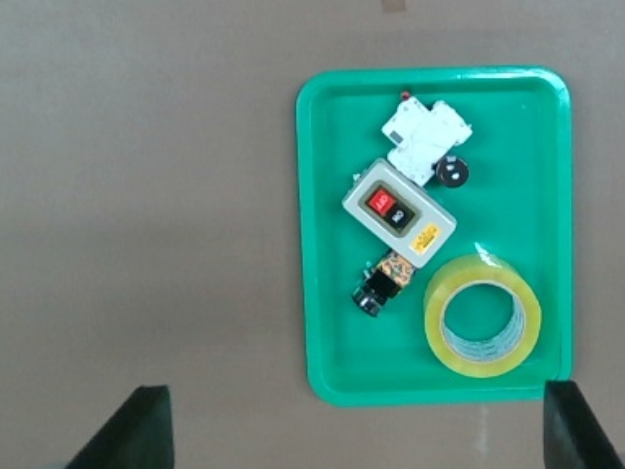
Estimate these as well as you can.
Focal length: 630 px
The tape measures 11 cm across.
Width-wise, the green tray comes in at 26 cm.
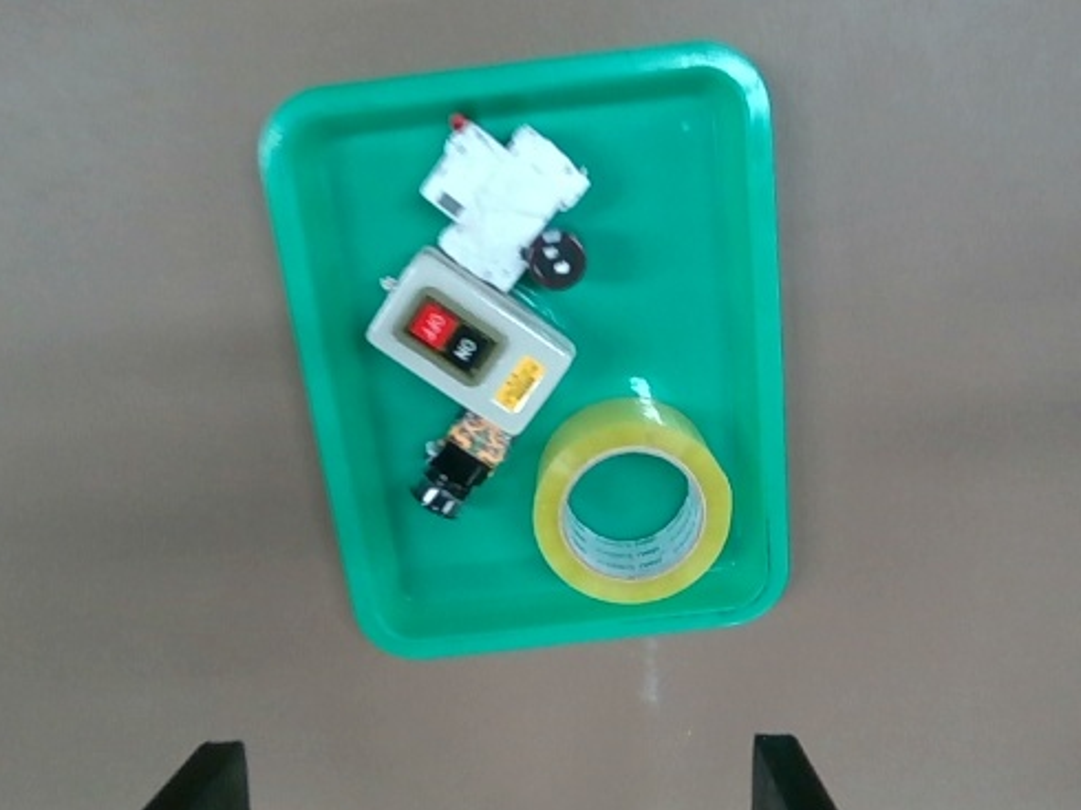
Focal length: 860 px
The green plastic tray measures 26 cm across.
